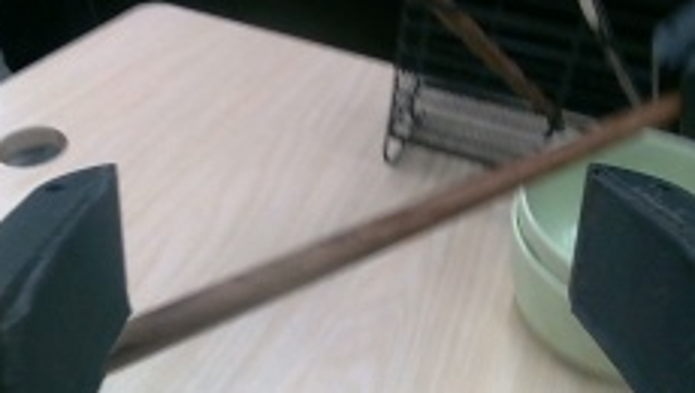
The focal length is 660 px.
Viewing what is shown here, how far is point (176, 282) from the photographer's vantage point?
1.197ft

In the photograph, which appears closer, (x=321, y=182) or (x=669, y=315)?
(x=669, y=315)

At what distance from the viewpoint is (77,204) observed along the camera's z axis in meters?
0.077

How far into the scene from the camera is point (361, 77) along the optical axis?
0.565 meters

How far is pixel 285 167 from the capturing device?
0.456 metres

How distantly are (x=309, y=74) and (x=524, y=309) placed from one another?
11.52 inches

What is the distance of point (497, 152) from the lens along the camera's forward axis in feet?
1.615

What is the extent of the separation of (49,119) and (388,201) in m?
0.259

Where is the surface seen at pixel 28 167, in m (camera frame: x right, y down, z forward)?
(-0.217, -0.019, 0.427)

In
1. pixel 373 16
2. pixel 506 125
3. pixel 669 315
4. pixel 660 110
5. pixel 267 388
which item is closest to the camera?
pixel 669 315

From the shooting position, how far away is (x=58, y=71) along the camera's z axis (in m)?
0.528

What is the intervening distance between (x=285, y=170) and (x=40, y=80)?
232 mm

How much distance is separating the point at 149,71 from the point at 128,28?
0.286ft

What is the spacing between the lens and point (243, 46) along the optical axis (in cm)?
58.8

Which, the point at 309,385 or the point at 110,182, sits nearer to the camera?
the point at 110,182

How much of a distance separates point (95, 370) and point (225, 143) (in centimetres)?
40.0

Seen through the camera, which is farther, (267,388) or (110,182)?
(267,388)

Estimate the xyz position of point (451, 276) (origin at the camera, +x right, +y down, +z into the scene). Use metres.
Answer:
(0.060, 0.046, 0.393)

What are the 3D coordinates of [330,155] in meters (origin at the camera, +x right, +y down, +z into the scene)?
(-0.013, -0.030, 0.473)

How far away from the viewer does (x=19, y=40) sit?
146.5 centimetres

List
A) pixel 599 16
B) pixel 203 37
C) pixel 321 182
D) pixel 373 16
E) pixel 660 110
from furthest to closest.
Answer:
1. pixel 373 16
2. pixel 203 37
3. pixel 321 182
4. pixel 599 16
5. pixel 660 110

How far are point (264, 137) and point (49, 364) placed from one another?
420 millimetres

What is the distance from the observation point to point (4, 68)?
1508mm
